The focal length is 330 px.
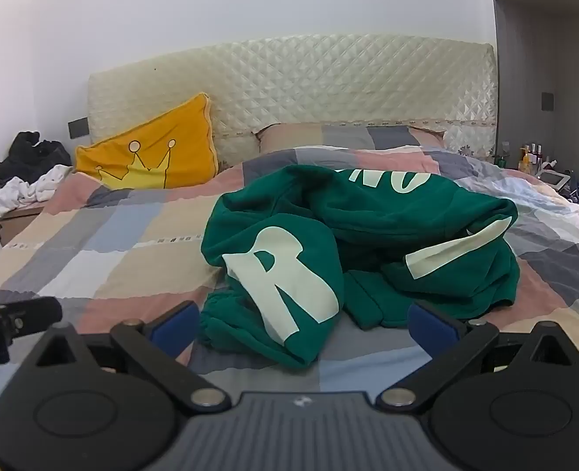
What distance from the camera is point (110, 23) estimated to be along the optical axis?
1.081 metres

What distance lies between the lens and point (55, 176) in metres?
1.125

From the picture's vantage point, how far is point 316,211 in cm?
49.1

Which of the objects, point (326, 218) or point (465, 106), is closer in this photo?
point (326, 218)

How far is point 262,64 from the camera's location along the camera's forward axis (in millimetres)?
1106

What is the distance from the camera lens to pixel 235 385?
0.306m

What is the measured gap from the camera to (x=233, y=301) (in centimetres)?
35.1

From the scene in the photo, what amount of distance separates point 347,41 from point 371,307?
1052mm

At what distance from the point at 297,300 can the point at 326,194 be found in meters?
0.227

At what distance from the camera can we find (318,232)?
0.400m

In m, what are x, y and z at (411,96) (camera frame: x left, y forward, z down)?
(-0.467, 1.111, -0.537)

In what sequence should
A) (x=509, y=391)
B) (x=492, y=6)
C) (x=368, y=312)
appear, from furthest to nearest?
(x=492, y=6) > (x=368, y=312) > (x=509, y=391)

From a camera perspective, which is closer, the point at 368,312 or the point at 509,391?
the point at 509,391

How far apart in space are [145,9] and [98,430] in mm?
1560

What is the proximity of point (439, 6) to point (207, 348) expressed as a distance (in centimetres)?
147.9

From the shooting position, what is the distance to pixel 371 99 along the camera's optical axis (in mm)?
1127

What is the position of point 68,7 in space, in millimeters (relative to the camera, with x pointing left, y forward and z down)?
(1126, 1020, -1111)
